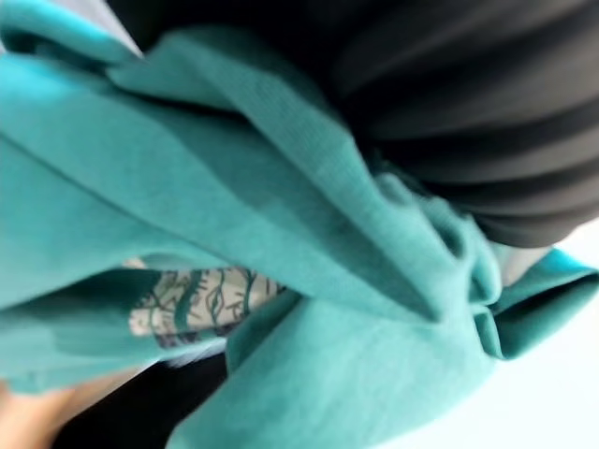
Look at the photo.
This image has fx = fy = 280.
Input: Kindly provide the distance between pixel <81, 199> and pixel <375, 392>. [centimeters] No need to be exact.
Output: That's roughly 10 centimeters.
Input: Estimate depth: pixel <559, 205>. [centimeters] No need to be exact.
Output: 7 centimeters.
Input: Tell me how far into the scene pixel <375, 392> sits, measured from the camera. [centimeters] No need to be exact.
Output: Around 9 centimeters.
Input: Can you tell how far pixel <81, 199> is from the camera, in centimeters? No need to be exact.
Output: Approximately 8 centimeters.
Input: From the camera's point of view, is pixel <190, 347> or pixel <331, 276> farther away?
Output: Pixel <190, 347> is deeper.
Input: Would you say pixel <433, 181> lies more than 15 centimeters from where the camera is? Answer yes or no.
Output: no
Input: Report the point-to-point distance between pixel <433, 181> and pixel <331, 276>. [centimeters] No need to be exact.
Output: About 4 centimeters, straight-line.
Input: Please report the distance between the lens and pixel <52, 31>. [centimeters] No need to be exact.
Output: Close to 7 centimeters.
